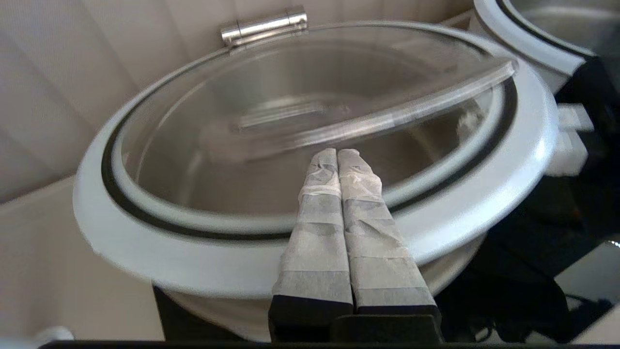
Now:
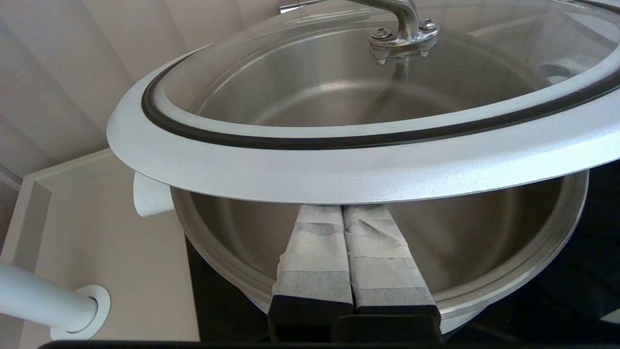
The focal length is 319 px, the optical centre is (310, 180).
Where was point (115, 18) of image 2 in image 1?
[52, 54]
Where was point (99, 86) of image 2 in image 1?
[42, 121]
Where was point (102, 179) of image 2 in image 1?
[55, 215]
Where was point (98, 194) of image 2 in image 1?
[51, 231]
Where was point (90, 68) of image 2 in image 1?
[30, 105]
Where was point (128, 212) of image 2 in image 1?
[85, 247]
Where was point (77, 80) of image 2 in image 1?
[16, 118]
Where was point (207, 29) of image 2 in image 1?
[150, 58]
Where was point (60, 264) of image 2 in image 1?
[16, 310]
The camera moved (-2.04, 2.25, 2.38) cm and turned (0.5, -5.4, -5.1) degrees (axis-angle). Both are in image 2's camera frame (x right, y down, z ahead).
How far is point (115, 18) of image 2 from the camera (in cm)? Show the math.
Match in image 1: (52, 54)
Lens distortion: small
Without the rotation = (52, 54) rotated by (-0.5, 5.4, 5.1) degrees = (110, 46)
Disparity in y = 46 - 18 = 28 px
Pixels from centre = 46 - 180 = -134 px
Depth = (focal length * move down - pixels from centre * move ahead) / disparity = (319 * 2.25 - (-134) * 2.38) / 28 = (717.75 - (-318.92)) / 28 = 1036.67 / 28 = 37.0 cm
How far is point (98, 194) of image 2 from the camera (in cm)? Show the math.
Match in image 1: (51, 231)
Lens distortion: small
Without the rotation = (51, 231) rotated by (-0.5, 5.4, 5.1) degrees = (94, 210)
Disparity in y = 210 - 194 = 16 px
Pixels from centre = 210 - 180 = 30 px
Depth = (focal length * move down - pixels from centre * move ahead) / disparity = (319 * 2.25 - 30 * 2.38) / 16 = (717.75 - 71.4) / 16 = 646.35 / 16 = 40.4 cm
